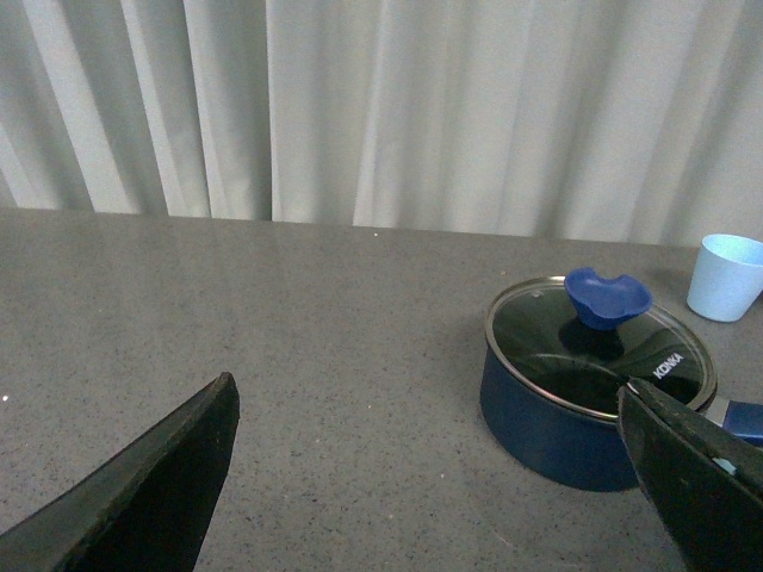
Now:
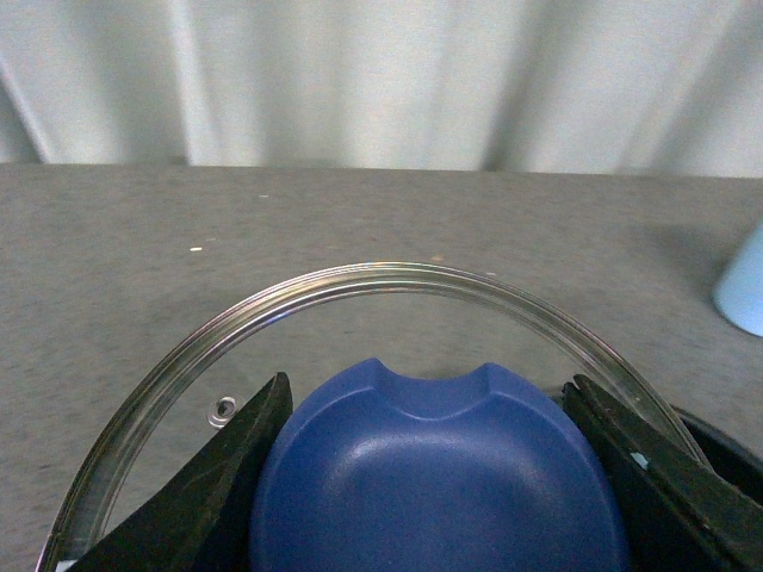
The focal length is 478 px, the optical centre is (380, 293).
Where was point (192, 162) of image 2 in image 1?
[354, 224]
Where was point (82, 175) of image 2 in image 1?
[292, 229]
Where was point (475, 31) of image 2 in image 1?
[524, 151]
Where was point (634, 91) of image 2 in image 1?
[626, 185]
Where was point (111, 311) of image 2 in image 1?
[318, 284]
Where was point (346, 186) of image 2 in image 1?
[446, 240]
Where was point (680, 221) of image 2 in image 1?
[670, 268]
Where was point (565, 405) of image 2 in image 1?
on the gripper
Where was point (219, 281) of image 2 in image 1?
[375, 276]
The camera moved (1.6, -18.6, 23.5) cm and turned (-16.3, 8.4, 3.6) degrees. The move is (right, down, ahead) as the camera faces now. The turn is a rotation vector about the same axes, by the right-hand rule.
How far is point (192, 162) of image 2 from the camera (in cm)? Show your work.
In image 1: (354, 224)
Lens distortion: small
Corrected for the turn = (354, 224) rotated by (16.3, -8.4, -3.6) degrees = (267, 76)
Parallax in y = 76 − 162 = -86 px
Pixels from centre = 76 − 293 = -217 px
Depth = (focal length × move down − pixels from centre × move ahead) / parallax = (478 × (-18.6) − (-217) × 23.5) / (-86) = (-8890.8 − (-5099.5)) / (-86) = -3791.3 / (-86) = 44.1 cm
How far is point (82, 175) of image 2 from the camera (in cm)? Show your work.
In image 1: (292, 229)
Lens distortion: small
Corrected for the turn = (292, 229) rotated by (16.3, -8.4, -3.6) degrees = (197, 84)
Parallax in x = 197 − 82 = 115 px
Pixels from centre = 197 − 380 = -183 px
Depth = (focal length × move right − pixels from centre × move ahead) / parallax = (478 × 1.6 − (-183) × 23.5) / 115 = (764.8 − (-4300.5)) / 115 = 5065.3 / 115 = 44.0 cm
